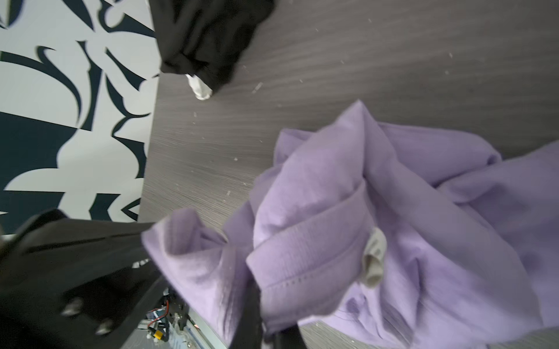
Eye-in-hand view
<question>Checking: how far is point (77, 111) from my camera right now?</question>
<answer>52.2 cm</answer>
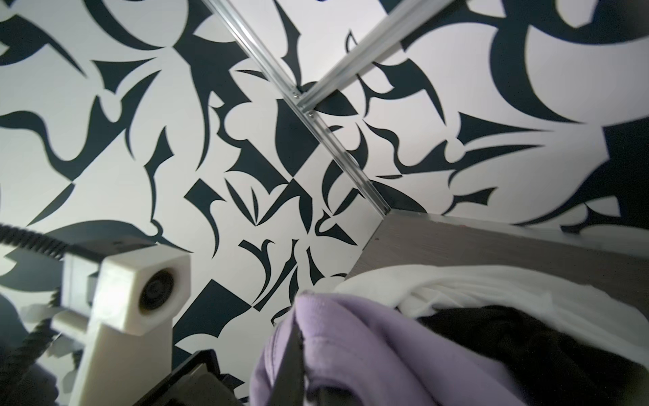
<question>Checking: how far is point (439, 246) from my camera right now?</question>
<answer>51.3 cm</answer>
